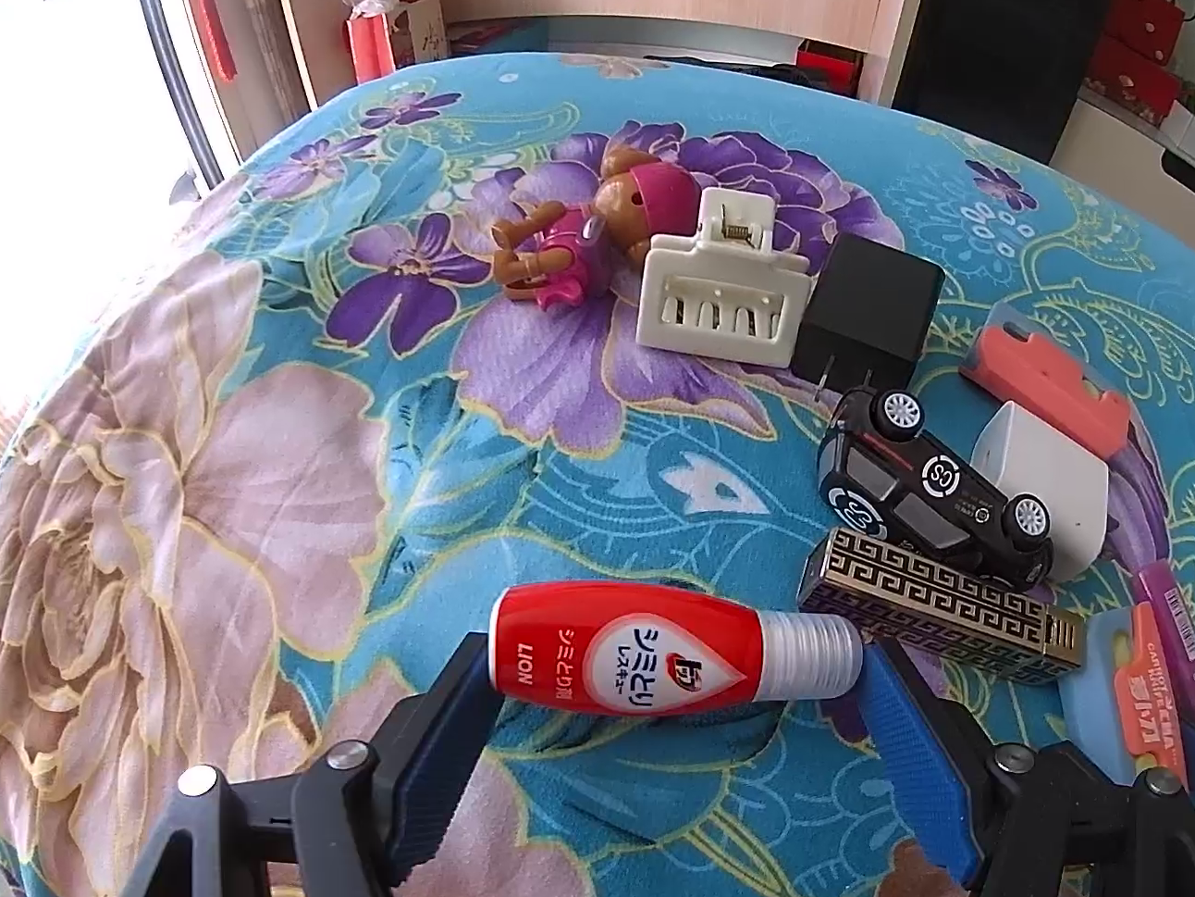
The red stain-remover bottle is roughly 0.025m across.
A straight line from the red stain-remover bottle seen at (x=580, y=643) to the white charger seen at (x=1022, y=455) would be 0.130m long.
